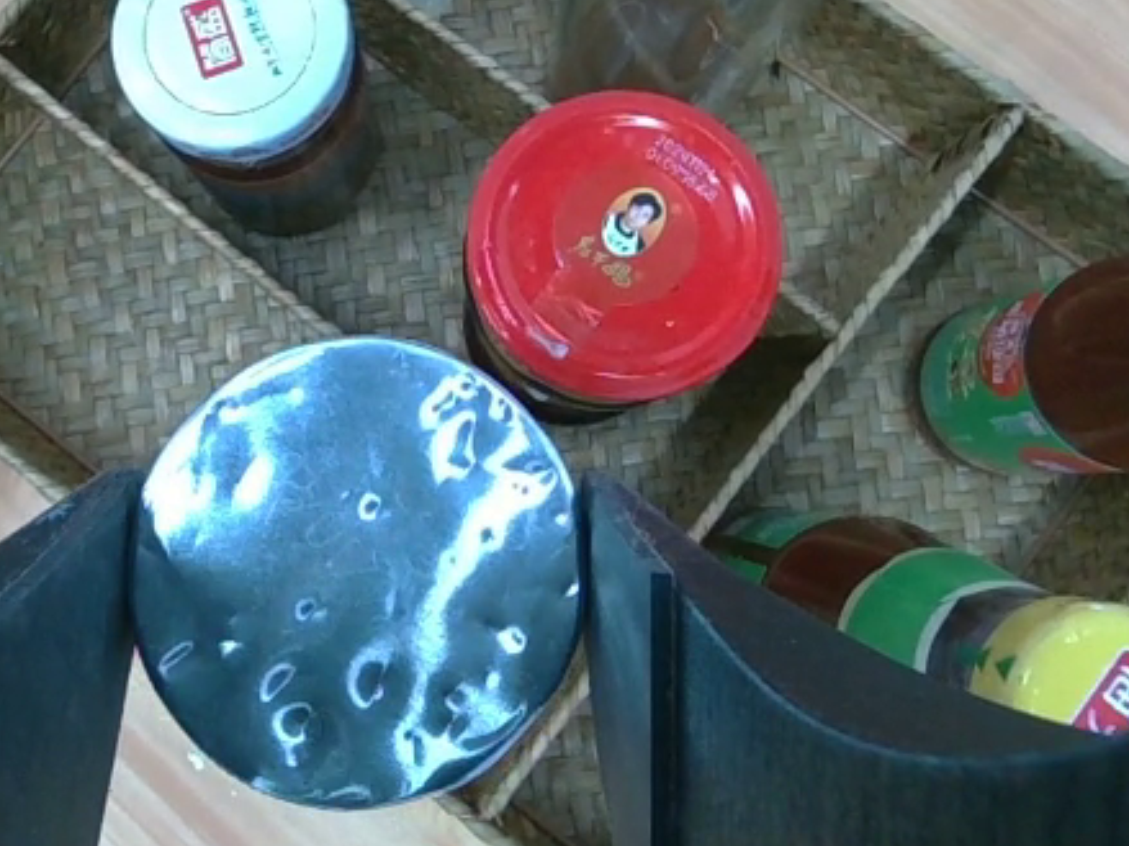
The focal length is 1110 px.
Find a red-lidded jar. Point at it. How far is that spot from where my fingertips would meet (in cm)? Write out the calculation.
Where the fingertips would meet: pixel (362, 500), depth ≈ 14.9 cm
Red-lidded jar: pixel (623, 212), depth ≈ 22.9 cm
Ahead = object depth − fingertip depth = 22.9 − 14.9 = 8.0 cm
Right of the fingertips ≈ 5.1 cm
Down from the fingertips ≈ -4.9 cm
Total distance = √(ahead² + right² + down²) = √(8.0² + 5.1² + (-4.9)²) = 10.7 cm
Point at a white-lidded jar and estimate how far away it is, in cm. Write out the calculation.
Pixel: (237, 57)
Opposite edges: (135, 108), (359, 52)
Size in pixels = √((359 − 135)² + (108 − 52)²) = 231 px
True size ≈ 5.8 cm
Depth = focal length × true size ÷ size in pixels = 1110 × 5.8 ÷ 231 = 27.9 cm
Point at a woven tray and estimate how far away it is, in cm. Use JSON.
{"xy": [34, 263], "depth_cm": 37.4}
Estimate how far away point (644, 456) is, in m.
0.358
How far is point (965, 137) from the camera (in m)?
0.338
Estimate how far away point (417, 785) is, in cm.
12.7
